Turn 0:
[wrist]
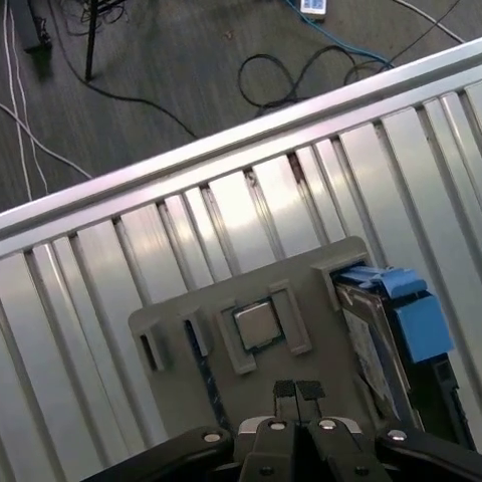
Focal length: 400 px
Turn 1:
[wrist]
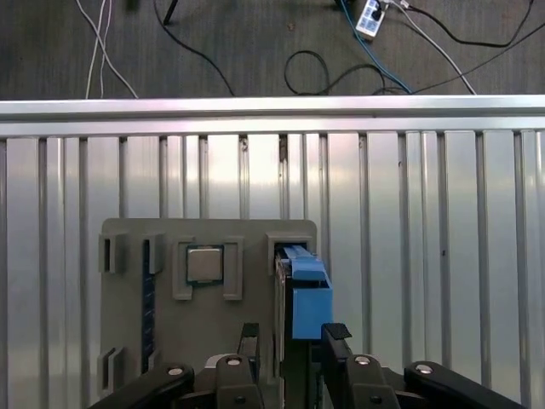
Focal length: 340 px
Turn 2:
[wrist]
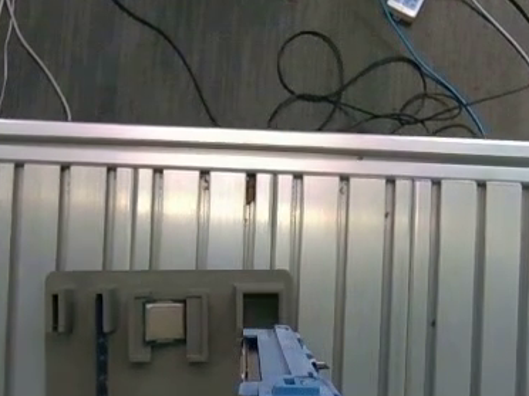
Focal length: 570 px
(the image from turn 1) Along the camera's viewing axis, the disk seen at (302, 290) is 17.5 centimetres out.
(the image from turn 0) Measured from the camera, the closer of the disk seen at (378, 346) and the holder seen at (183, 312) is the disk.
